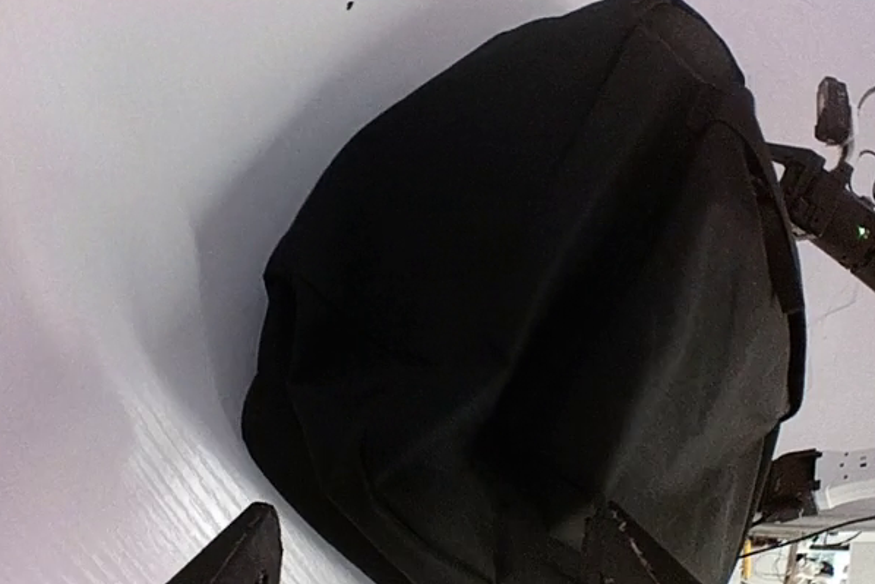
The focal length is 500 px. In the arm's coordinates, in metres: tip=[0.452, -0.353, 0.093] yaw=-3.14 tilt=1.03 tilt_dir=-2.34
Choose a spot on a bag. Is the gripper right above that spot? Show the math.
Bag: at (534, 315)
Going straight down, the gripper lands at: (327, 494)
Gap right in the image: about 0.043 m
Gap up in the image: about 0.049 m
Image right, in the arm's axes = (cos(yaw), sin(yaw)) = (cos(-3.14), sin(-3.14)) = (-1.000, -0.002)
Image up, in the arm's axes = (-sin(yaw), cos(yaw)) = (0.002, -1.000)
Move = gap right * image right + gap up * image up = 0.043 * (-1.000, -0.002) + 0.049 * (0.002, -1.000) = (-0.043, -0.049) m
New position = tip + move = (0.452, -0.353) + (-0.043, -0.049) = (0.409, -0.402) m
Distance to move = sqrt((-0.043)^2 + (-0.049)^2) = 0.065 m
Lined up (within 0.02 m)? 0.065 >= 0.02, so no
